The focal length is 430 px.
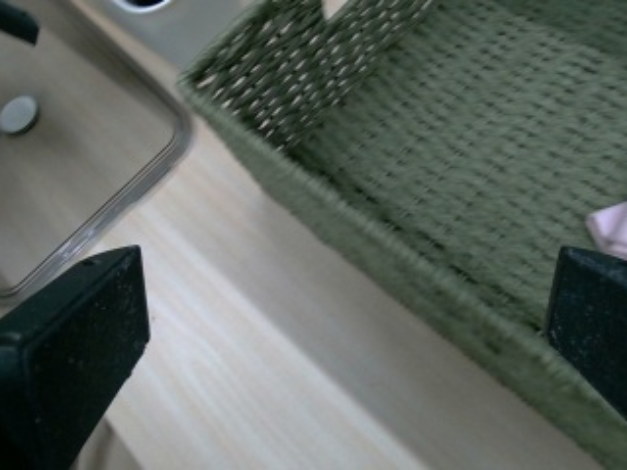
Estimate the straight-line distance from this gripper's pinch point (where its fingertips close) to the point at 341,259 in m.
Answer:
0.159

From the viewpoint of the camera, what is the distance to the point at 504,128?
271 millimetres

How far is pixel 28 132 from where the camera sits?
35.7cm

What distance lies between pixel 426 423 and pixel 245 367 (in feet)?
0.358

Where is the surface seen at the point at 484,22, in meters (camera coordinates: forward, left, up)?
(0.299, -0.121, 0.150)

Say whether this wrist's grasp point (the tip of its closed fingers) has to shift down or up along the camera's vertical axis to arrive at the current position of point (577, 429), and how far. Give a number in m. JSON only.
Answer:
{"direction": "down", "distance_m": 0.078}

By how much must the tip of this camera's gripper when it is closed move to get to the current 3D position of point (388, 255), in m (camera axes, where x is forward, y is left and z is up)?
(0.049, -0.021, -0.001)

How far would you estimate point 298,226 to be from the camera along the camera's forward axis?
28.3 cm

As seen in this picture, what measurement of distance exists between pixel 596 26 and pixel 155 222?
0.328m

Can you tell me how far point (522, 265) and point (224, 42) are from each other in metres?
0.196

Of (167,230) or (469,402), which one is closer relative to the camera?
(469,402)

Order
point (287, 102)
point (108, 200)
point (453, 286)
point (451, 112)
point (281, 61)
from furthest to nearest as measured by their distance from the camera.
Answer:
point (108, 200) → point (451, 112) → point (287, 102) → point (281, 61) → point (453, 286)

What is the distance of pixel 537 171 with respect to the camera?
258mm

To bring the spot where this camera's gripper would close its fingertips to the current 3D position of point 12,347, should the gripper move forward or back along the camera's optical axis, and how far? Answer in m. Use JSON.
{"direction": "back", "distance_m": 0.059}

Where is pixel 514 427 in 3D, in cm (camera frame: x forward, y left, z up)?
(22.5, -10.6, -10.2)

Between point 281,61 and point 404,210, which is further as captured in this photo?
point 404,210

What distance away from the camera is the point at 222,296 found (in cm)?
27.8

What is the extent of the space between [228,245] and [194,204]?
43mm

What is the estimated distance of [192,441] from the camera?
0.253 meters

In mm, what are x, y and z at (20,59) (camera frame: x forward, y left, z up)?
(388, 271, 162)

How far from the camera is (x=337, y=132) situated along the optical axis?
292 mm

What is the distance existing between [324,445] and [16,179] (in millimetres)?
315

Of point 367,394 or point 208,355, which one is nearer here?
point 367,394

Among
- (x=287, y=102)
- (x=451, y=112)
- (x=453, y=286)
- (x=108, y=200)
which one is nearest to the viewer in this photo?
(x=453, y=286)

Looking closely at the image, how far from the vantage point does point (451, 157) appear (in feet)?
0.889

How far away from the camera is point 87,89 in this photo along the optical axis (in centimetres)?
36.0

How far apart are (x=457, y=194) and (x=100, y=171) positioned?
0.866 feet
